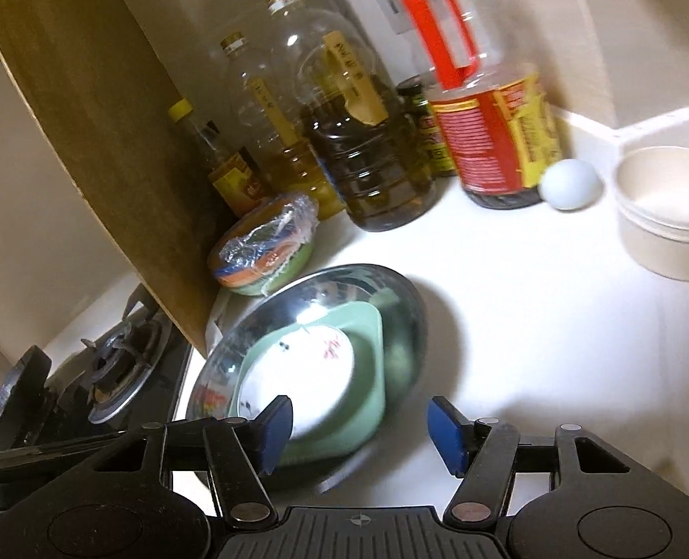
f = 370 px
**Can you tell if the egg located at (570, 185) is more than 0.4 meters away from the camera? Answer yes or no.**
No.

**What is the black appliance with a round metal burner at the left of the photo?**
A gas stove

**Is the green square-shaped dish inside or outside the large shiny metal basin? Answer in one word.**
Inside

**How far into the scene is the red-labelled bottle located at (492, 132), counting from the camera?**
0.28 meters.

**I need to know which is nearer the camera, the spot at pixel (150, 45) or the spot at pixel (615, 113).**
The spot at pixel (615, 113).

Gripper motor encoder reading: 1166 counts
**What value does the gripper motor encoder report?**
1166 counts

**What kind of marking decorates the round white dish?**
It has a small reddish floral-looking design near its rim.

